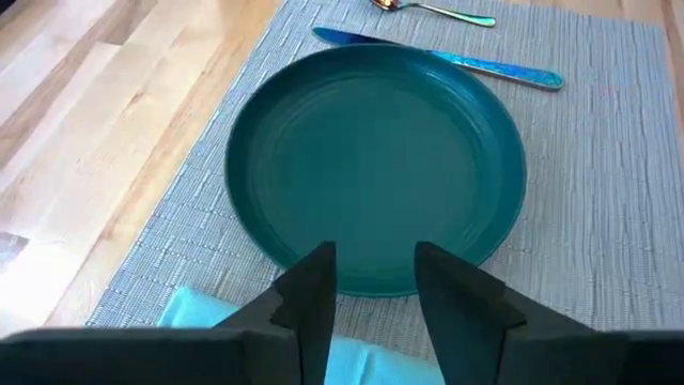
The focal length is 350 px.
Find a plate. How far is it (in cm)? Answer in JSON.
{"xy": [376, 154], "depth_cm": 27.1}
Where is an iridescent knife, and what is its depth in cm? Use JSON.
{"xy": [542, 79], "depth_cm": 31.1}
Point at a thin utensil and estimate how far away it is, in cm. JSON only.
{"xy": [485, 22], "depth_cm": 35.3}
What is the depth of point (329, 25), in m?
0.355
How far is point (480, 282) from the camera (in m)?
0.076
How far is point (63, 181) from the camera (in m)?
0.269
